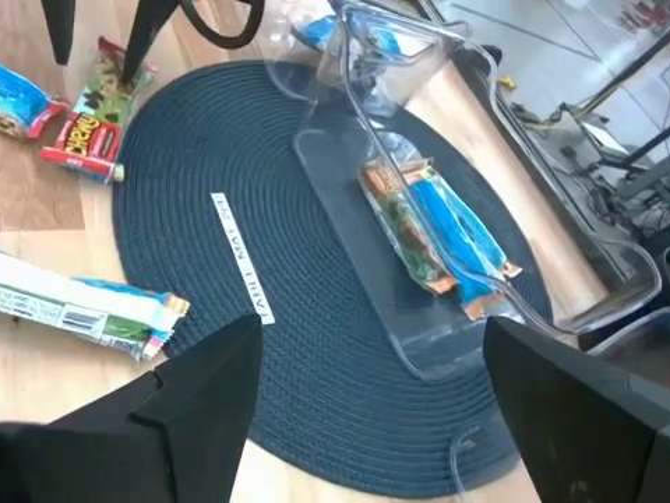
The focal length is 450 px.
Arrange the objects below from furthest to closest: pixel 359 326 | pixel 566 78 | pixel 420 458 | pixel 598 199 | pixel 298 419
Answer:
pixel 566 78 → pixel 598 199 → pixel 359 326 → pixel 420 458 → pixel 298 419

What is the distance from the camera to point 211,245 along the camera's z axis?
0.906ft

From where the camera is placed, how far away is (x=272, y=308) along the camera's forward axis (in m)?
0.272

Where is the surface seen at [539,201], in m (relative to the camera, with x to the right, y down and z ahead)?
(0.237, -0.057, 0.525)

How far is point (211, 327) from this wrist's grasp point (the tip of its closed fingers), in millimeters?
159

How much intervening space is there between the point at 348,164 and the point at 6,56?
9.81 inches

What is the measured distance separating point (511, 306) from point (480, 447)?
120 mm

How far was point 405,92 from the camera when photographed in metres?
0.461

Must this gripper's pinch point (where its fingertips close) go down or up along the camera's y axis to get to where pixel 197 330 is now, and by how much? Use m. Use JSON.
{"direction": "down", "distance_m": 0.023}

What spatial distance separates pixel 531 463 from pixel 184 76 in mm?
357

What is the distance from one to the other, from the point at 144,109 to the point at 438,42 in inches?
9.98

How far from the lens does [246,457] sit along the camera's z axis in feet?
0.717

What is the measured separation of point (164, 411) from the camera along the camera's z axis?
61mm

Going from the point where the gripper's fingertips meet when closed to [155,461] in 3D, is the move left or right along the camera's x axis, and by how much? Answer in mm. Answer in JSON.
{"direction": "left", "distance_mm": 32}

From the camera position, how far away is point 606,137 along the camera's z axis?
324.0 cm

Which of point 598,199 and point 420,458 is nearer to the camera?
point 420,458

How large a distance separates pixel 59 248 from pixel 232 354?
0.639ft

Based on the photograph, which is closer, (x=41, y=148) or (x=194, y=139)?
(x=41, y=148)

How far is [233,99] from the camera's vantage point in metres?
0.364

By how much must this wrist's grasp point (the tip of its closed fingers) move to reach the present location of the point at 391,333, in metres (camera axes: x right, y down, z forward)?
(0.029, 0.036, 0.195)

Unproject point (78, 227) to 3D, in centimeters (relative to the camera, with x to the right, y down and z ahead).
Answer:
(-14.0, -1.3, 24.3)

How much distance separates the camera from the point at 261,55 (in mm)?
421

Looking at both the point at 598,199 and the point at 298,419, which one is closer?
the point at 298,419

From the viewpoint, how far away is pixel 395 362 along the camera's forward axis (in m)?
0.293

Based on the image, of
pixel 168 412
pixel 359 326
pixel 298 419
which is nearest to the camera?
pixel 168 412

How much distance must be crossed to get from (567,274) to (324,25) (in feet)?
1.166

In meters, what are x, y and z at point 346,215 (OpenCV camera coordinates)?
(0.009, -0.027, 0.349)
